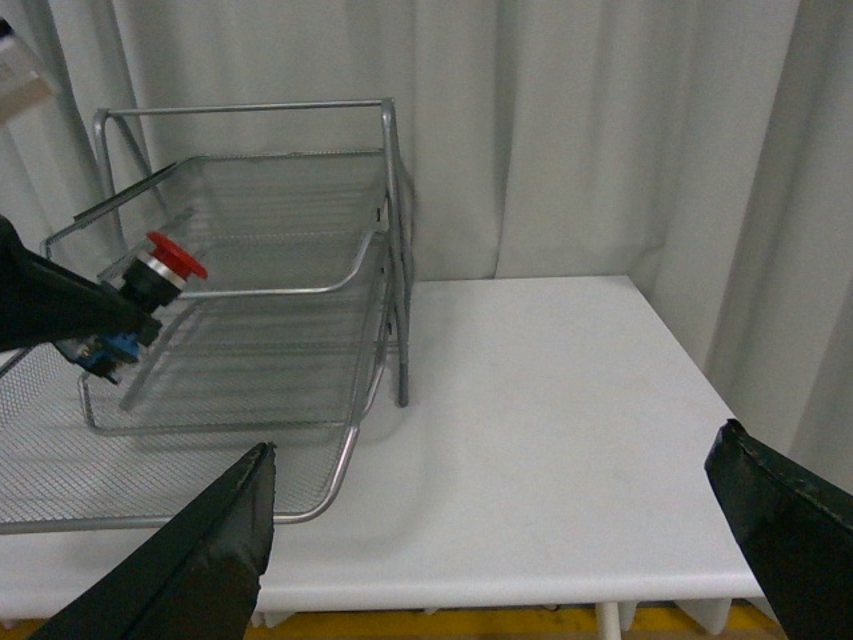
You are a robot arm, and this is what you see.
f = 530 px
jaw tips to the button at (160, 267) forward along the tool axis: 17 cm
the button at (160, 267) L/R of the jaws: Left
